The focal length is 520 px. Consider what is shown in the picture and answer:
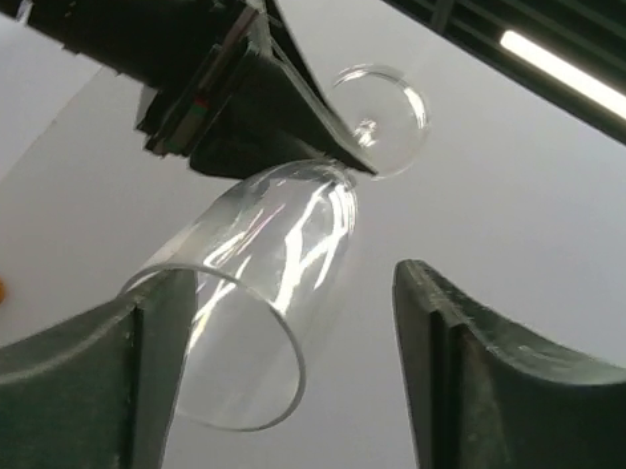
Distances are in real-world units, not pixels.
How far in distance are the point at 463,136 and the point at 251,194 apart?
61.5 cm

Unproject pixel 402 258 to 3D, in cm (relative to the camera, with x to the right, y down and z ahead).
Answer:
(12.2, 3.2, 72.0)

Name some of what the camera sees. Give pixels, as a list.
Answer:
- bowl (258, 284)

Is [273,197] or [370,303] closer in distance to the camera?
[273,197]

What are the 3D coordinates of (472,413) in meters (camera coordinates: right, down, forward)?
(0.024, 0.027, 0.079)

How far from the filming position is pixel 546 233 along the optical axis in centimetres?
72.1

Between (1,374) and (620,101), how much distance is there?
2678mm

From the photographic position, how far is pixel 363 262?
0.72 metres

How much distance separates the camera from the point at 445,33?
2.56 metres

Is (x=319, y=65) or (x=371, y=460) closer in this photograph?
(x=371, y=460)

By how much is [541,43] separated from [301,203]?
2416 mm

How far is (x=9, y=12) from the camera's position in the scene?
0.20 meters

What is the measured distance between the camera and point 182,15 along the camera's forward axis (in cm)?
20.9

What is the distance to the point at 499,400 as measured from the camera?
6.8cm

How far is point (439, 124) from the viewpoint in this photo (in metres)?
0.76

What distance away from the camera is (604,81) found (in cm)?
221.6

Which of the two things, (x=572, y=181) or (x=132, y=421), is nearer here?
(x=132, y=421)

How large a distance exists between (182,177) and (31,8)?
0.55 metres
